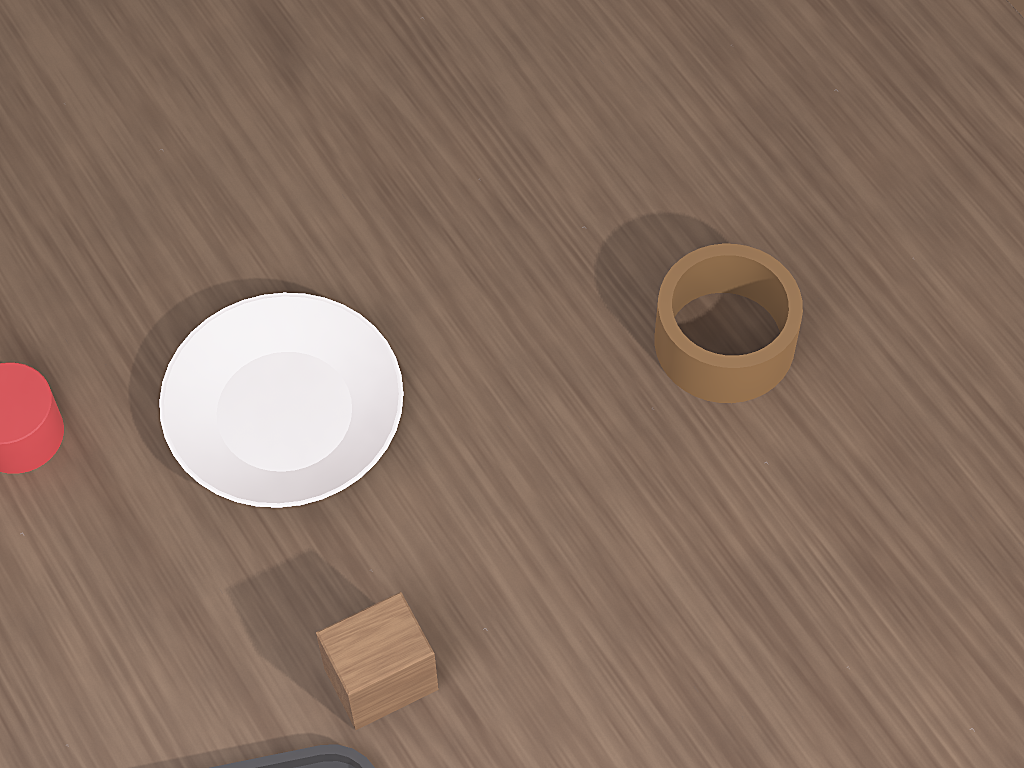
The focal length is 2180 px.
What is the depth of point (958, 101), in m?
1.550
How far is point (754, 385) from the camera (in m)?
1.420
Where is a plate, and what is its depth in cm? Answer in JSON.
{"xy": [281, 400], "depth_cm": 143.5}
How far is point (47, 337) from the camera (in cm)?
146.4
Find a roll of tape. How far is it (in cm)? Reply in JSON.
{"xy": [738, 279], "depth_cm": 145.8}
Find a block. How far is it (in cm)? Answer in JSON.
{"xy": [378, 660], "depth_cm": 128.4}
